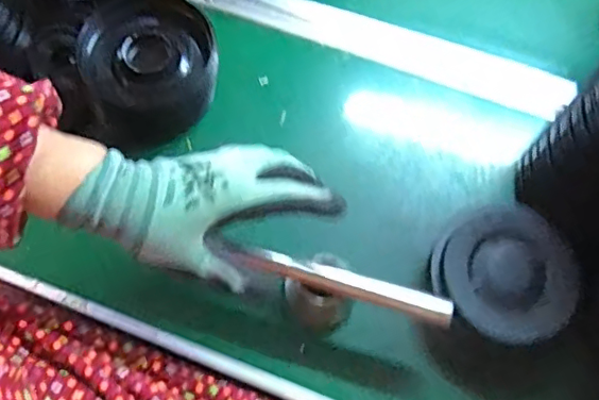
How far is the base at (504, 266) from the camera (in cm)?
49.9
